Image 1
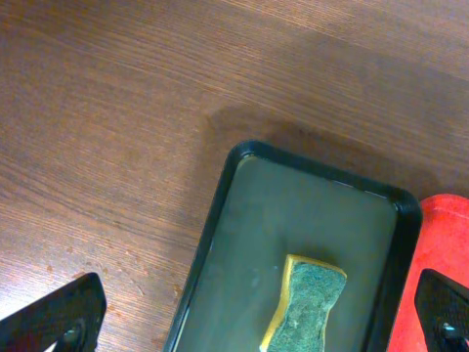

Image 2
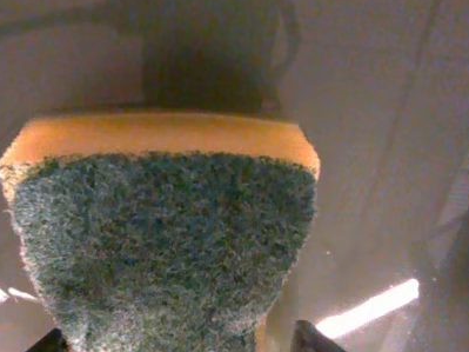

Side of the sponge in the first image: right.
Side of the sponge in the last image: left.
